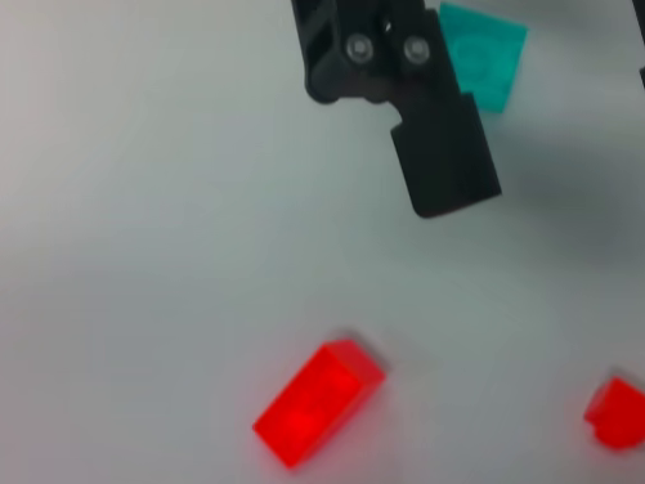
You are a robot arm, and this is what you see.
The estimated depth of the spot at [422, 391] from the camera is 222 mm.
In this image, the depth of the larger red block at [321, 402] is roughly 203 mm.
The distance from the camera to the teal block at [486, 54] is 260 mm.
Relative to the camera, the spot at [551, 393] sits at a depth of 222 mm.
